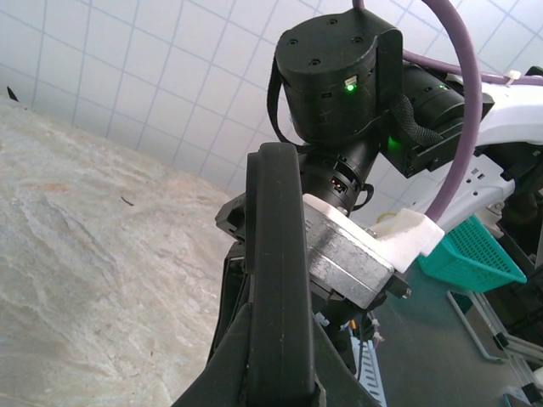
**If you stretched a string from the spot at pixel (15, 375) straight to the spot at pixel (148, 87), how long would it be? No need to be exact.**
520mm

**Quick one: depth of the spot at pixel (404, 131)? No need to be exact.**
232mm

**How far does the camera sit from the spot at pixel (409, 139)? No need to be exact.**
233mm

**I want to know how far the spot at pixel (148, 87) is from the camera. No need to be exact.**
653mm

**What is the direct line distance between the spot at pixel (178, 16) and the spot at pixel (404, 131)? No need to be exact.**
517mm

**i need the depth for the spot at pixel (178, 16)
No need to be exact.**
583mm

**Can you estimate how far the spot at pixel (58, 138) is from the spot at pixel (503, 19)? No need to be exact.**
814mm

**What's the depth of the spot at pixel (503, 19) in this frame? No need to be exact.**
590mm

